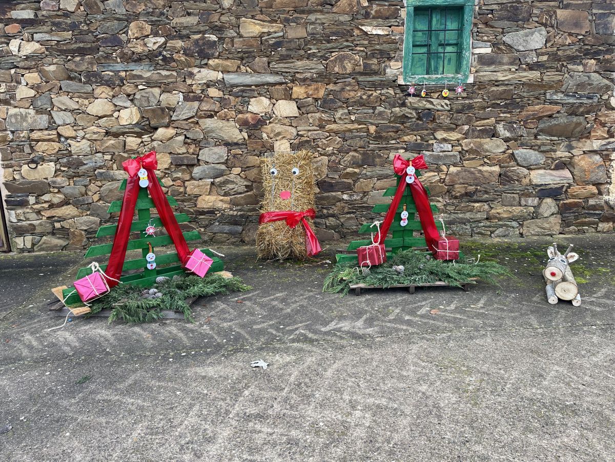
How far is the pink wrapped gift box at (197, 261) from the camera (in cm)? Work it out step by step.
Edges: (201, 251), (190, 271)
Actual span ~ 22.4 cm
Apparent span = sqrt((201 - 190)**2 + (271 - 251)**2) = 23 px
Focal length ~ 440 px
Distance = focal length * actual span / apparent span = 440 * 22.4 / 23 = 428.5 cm
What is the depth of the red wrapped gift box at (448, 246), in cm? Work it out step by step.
Edges: (434, 254), (459, 254)
Actual span ~ 25.5 cm
Apparent span = 459 - 434 = 25 px
Distance = focal length * actual span / apparent span = 440 * 25.5 / 25 = 448.8 cm
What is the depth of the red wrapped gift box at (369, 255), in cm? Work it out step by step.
Edges: (357, 255), (386, 255)
Actual span ~ 28.2 cm
Apparent span = 386 - 357 = 29 px
Distance = focal length * actual span / apparent span = 440 * 28.2 / 29 = 427.9 cm
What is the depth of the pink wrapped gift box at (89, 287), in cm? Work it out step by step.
Edges: (77, 293), (105, 280)
Actual span ~ 26.2 cm
Apparent span = sqrt((105 - 77)**2 + (293 - 280)**2) = 31 px
Distance = focal length * actual span / apparent span = 440 * 26.2 / 31 = 371.9 cm
